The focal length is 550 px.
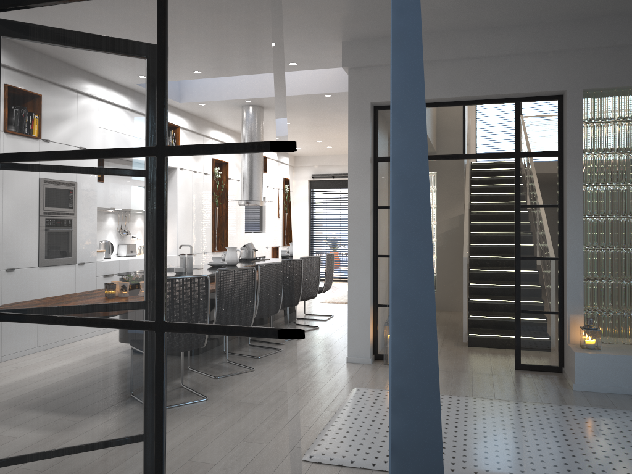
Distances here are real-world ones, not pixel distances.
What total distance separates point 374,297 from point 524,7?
123 inches

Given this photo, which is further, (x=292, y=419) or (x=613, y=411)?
(x=613, y=411)

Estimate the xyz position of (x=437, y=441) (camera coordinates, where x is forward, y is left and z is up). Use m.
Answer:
(1.49, -0.33, -0.60)

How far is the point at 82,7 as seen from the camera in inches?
66.6

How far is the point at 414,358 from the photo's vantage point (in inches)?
59.4

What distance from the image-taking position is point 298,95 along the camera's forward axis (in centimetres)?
801

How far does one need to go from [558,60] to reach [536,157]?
0.92 m

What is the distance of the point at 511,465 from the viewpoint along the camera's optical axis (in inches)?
125

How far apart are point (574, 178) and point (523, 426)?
8.07 ft

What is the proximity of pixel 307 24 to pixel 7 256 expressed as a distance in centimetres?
413

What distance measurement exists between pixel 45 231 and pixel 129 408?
2.00 feet

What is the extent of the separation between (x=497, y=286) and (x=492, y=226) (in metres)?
1.67

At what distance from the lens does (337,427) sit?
3.77 metres

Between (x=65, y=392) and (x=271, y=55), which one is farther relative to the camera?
(x=65, y=392)

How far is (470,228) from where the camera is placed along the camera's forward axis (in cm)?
874

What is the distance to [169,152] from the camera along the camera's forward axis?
1.59 metres

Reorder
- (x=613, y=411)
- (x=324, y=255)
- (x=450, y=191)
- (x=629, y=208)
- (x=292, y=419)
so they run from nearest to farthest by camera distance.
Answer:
(x=292, y=419)
(x=613, y=411)
(x=629, y=208)
(x=450, y=191)
(x=324, y=255)

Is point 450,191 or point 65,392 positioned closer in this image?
point 65,392

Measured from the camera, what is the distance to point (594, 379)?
4696mm

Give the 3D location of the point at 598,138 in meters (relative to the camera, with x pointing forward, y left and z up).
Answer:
(5.17, -2.67, 0.79)

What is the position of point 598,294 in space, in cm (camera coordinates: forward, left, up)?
(515, -266, -68)

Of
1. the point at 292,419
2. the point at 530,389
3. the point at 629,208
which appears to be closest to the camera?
the point at 292,419

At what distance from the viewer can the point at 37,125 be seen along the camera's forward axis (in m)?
1.73
